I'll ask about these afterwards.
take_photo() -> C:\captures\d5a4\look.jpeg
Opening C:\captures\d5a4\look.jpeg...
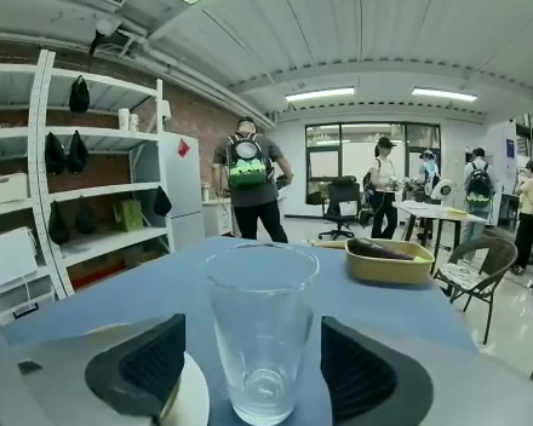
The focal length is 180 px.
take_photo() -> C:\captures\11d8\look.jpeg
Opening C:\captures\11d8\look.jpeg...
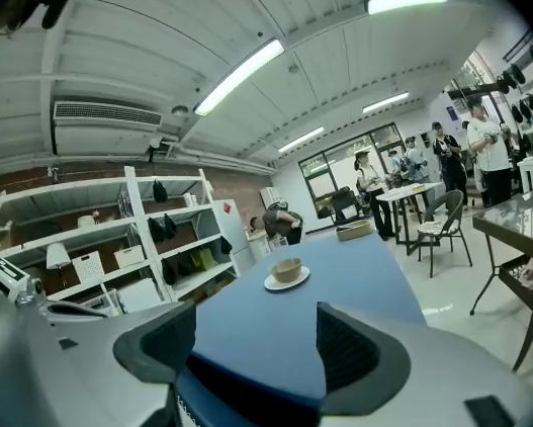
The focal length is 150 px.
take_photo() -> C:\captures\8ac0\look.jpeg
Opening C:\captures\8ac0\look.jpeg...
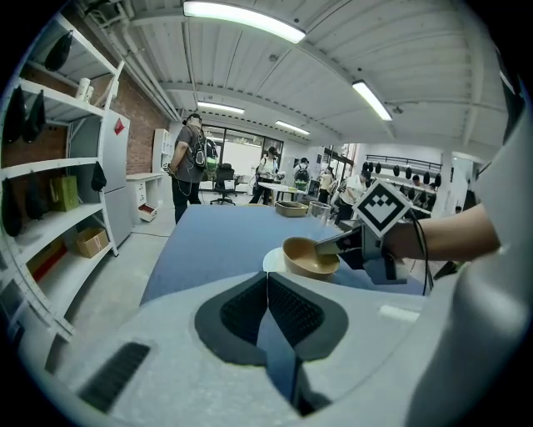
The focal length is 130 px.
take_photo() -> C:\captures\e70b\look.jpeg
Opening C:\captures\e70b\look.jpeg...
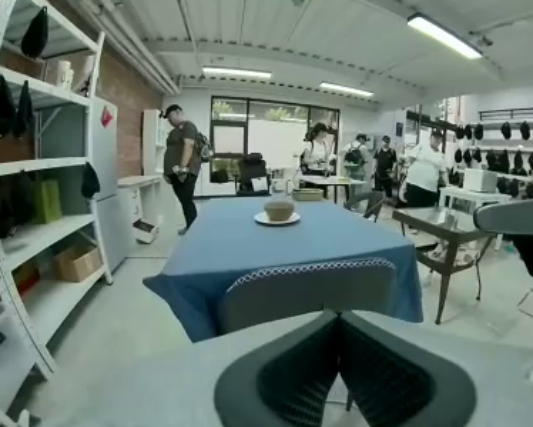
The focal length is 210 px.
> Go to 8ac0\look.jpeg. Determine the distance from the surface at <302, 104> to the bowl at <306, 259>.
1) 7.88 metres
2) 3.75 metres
2
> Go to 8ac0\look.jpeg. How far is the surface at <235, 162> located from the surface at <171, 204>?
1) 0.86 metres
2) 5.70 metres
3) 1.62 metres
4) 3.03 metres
4
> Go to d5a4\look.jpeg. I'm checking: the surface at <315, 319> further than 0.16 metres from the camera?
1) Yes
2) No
1
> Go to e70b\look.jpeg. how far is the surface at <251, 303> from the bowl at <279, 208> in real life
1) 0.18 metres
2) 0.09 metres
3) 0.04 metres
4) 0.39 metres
4
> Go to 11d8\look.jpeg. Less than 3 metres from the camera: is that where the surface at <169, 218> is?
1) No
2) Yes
2
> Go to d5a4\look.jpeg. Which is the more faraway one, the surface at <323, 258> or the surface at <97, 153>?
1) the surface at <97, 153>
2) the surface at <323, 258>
1
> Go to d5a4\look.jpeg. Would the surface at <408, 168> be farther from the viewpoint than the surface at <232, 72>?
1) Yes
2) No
1
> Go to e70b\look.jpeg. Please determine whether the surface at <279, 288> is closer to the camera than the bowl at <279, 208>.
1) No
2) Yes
2
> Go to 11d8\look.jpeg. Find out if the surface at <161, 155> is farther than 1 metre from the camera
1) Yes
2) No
1
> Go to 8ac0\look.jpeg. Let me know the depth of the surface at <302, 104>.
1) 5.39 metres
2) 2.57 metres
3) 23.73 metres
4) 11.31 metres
2
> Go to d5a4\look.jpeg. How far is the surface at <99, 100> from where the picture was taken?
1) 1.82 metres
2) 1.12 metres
2
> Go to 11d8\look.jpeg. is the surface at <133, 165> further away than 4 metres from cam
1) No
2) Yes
1
